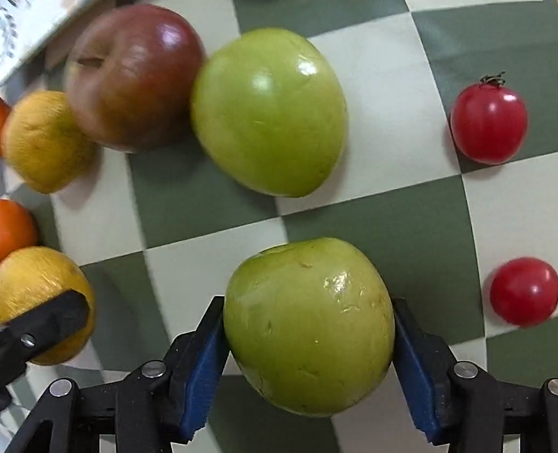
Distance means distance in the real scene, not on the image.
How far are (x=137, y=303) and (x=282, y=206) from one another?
0.103m

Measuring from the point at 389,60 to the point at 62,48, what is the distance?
0.225 metres

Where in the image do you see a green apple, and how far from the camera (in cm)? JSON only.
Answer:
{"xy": [308, 337], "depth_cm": 7.7}

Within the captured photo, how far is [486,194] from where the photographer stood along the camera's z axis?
116 millimetres

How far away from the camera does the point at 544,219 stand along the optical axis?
109 millimetres

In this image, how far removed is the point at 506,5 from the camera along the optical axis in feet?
0.330

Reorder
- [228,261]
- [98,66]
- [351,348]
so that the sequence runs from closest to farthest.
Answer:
[351,348] → [98,66] → [228,261]

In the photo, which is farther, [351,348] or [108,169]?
[108,169]

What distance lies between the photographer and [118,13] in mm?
103

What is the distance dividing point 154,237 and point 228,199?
0.158 ft

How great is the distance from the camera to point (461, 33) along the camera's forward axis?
111mm

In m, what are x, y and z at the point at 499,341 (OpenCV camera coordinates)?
(0.098, 0.053, 0.120)

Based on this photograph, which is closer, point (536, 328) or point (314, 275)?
point (314, 275)

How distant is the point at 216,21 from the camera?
144mm

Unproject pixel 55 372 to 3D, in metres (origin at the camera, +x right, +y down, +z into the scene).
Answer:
(-0.195, 0.126, 0.220)

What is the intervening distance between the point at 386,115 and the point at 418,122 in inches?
0.53

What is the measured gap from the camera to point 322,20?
12.8 centimetres

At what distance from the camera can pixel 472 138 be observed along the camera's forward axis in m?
0.101

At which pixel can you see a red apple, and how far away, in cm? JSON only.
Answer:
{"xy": [135, 77], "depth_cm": 10.5}
